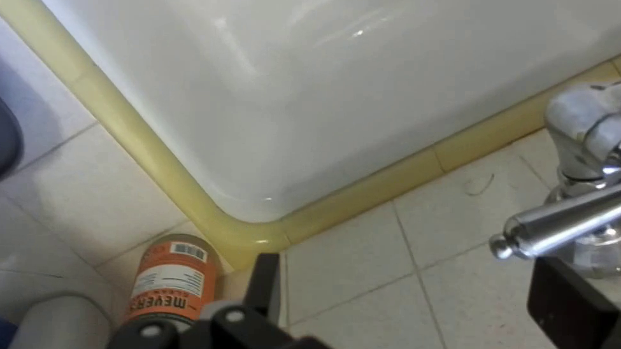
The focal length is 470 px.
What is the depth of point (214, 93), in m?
0.408
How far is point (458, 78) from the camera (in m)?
0.403
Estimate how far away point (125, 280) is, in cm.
44.7
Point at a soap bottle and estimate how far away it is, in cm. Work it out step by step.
Position in the image: (175, 278)
Opposite edges: (137, 271), (216, 292)
Apparent size = √((216 − 137)² + (292 − 271)²) = 82 px
Actual size ≈ 6.6 cm
Distance = focal length × actual size ÷ apparent size = 470 × 6.6 ÷ 82 = 37.8 cm
